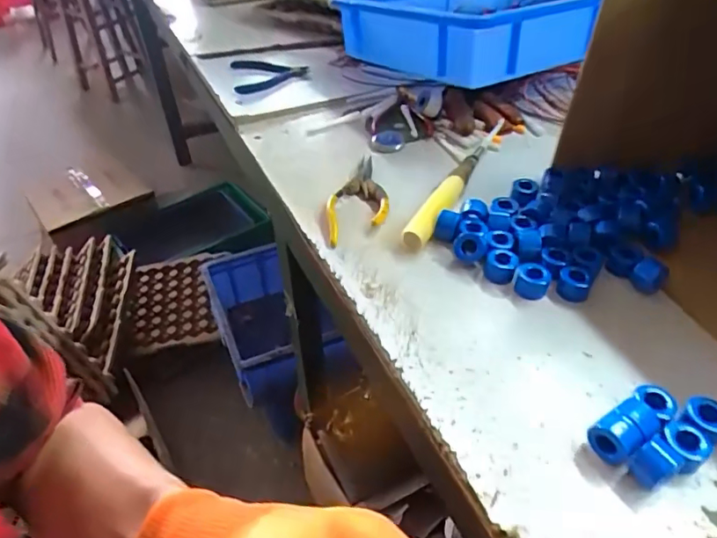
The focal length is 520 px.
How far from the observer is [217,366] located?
4.175ft

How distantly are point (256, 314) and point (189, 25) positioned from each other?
911 mm

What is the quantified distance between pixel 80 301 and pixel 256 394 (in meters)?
0.685

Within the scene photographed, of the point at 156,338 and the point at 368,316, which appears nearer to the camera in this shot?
the point at 368,316

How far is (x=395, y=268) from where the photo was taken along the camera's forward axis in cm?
48.0

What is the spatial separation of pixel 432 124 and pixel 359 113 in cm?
11.8

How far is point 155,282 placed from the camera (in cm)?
150.6

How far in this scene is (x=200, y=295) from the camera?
4.650 ft

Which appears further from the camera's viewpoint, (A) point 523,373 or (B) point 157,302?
(B) point 157,302

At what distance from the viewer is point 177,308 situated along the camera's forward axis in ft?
4.630

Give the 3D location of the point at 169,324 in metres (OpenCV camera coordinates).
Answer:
(-0.488, 0.144, 1.337)

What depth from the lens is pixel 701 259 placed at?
0.466 m

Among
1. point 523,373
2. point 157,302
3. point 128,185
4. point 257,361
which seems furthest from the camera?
point 128,185

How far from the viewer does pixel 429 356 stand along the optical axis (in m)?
0.392

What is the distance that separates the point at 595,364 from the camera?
1.304ft

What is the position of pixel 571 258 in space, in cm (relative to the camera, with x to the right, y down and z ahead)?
(19.1, -0.9, 46.3)

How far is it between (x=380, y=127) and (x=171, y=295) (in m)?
0.987

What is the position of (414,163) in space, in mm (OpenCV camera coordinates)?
(74, -138, 677)

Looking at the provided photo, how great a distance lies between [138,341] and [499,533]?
47.04 inches

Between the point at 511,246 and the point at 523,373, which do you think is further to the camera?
the point at 511,246

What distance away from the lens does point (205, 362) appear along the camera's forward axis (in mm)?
1276

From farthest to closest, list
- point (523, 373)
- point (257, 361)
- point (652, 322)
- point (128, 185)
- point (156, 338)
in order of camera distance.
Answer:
point (128, 185) → point (156, 338) → point (257, 361) → point (652, 322) → point (523, 373)

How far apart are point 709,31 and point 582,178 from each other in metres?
0.208
